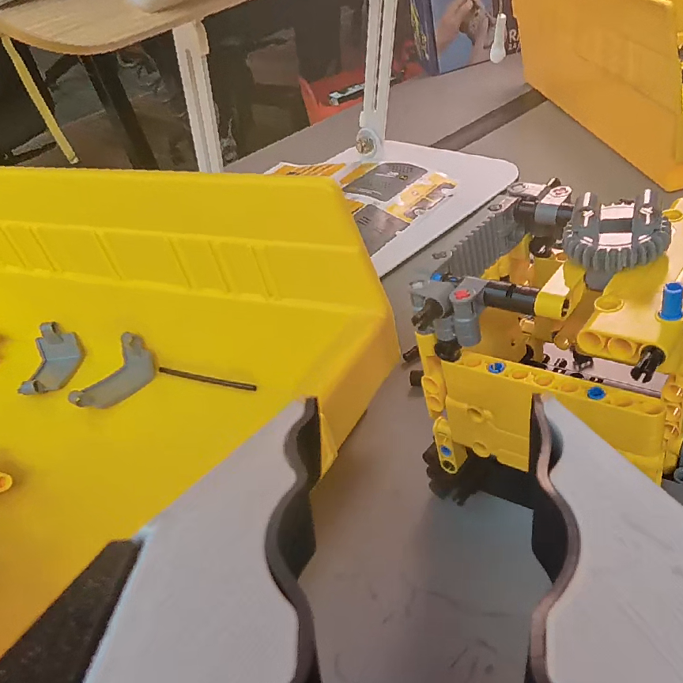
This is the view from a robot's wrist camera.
[INFO] camera-to-surface at (340, 413) distance (centimetres): 24.7
[INFO] camera-to-yellow model seen at (589, 333) distance (centimetres): 15.9
[INFO] camera-to-surface at (681, 328) distance (centimetres): 15.0
[INFO] camera-to-surface at (605, 500) distance (centimetres): 9.2
[INFO] camera-to-surface at (247, 133) distance (centimetres): 265.3
[INFO] camera-to-surface at (388, 590) distance (centimetres): 21.7
